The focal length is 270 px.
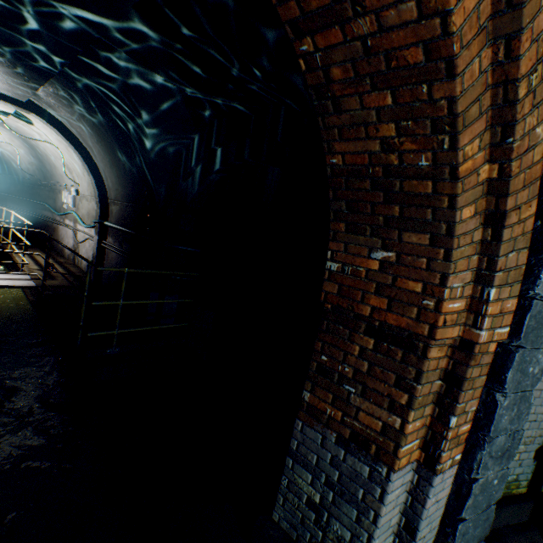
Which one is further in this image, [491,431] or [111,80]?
[111,80]

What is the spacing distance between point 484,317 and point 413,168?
3.62 feet

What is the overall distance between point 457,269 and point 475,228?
276 mm

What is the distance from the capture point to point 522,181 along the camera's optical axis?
5.27 ft

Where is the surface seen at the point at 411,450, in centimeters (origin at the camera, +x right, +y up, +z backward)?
(103, -133, -201)

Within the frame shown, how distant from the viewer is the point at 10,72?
4176mm

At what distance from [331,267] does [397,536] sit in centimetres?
217

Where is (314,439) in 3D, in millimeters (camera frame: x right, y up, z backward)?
(365, -1427, -2312)

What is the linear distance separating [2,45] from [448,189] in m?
5.32

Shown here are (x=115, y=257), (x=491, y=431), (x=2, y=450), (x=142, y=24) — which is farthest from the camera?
(x=115, y=257)

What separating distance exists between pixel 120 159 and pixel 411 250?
5999 mm

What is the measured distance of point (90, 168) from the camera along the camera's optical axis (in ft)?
21.6

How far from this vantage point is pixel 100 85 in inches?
154

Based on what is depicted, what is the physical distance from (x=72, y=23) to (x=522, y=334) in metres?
4.88

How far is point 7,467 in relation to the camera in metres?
3.03

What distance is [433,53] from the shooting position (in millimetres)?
1169

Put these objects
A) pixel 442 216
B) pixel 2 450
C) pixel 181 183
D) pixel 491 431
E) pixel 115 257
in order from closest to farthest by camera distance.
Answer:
pixel 442 216 → pixel 491 431 → pixel 2 450 → pixel 181 183 → pixel 115 257

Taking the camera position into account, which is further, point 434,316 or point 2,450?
point 2,450

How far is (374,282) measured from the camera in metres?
2.01

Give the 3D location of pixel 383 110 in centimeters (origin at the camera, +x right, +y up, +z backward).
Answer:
(60, 87, -146)

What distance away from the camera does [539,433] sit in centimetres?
300

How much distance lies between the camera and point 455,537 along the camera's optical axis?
2268 mm

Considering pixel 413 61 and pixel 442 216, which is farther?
pixel 442 216
